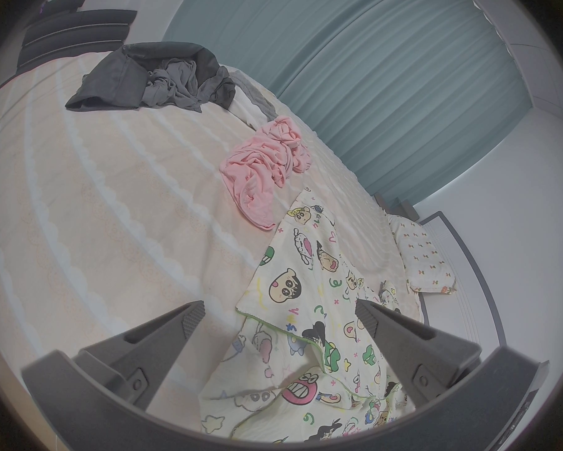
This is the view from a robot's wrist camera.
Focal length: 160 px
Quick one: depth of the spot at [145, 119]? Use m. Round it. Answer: Looks like 0.19 m.
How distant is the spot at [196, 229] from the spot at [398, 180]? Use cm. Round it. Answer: Straight line: 179 cm.
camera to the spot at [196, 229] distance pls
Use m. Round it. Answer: Its depth is about 0.18 m.
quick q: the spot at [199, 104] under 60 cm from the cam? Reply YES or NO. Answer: YES.
